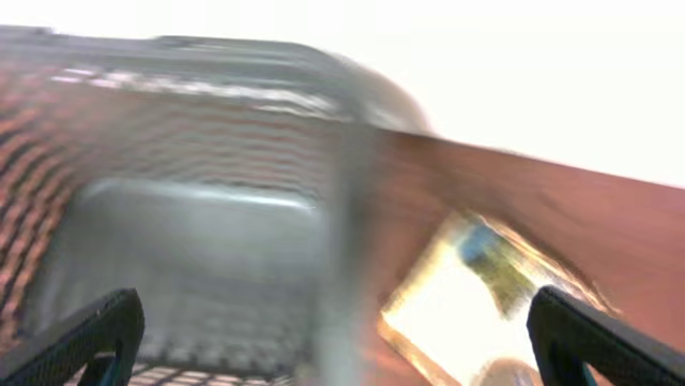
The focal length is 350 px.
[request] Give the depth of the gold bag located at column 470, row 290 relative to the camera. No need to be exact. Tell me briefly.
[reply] Roughly 0.42 metres from the viewpoint.
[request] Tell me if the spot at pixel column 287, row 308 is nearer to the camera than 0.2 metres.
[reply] No.
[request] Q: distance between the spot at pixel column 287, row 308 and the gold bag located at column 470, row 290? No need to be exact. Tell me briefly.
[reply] About 0.22 metres, straight-line.
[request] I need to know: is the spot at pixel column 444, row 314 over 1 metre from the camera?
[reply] No.
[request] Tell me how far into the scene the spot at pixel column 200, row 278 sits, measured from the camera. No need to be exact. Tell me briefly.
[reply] Approximately 0.44 metres.
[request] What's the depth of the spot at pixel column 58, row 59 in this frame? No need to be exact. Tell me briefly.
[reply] 0.31 metres from the camera.
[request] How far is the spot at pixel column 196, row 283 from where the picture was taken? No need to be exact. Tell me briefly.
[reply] The camera is 0.44 metres from the spot at pixel column 196, row 283.
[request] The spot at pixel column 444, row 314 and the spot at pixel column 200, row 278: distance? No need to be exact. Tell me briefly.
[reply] Looks like 0.31 metres.
